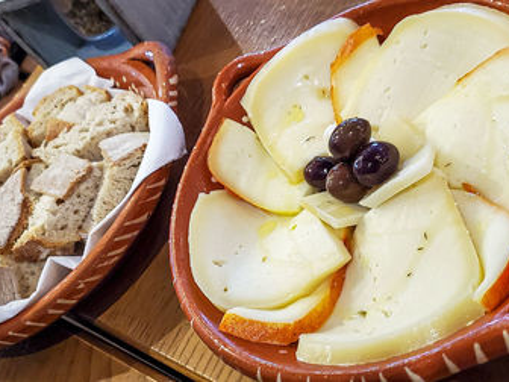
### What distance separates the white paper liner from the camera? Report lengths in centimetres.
54.7 centimetres

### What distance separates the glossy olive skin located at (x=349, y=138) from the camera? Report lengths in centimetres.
45.7 centimetres

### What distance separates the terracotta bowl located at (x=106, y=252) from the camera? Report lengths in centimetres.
53.2 centimetres

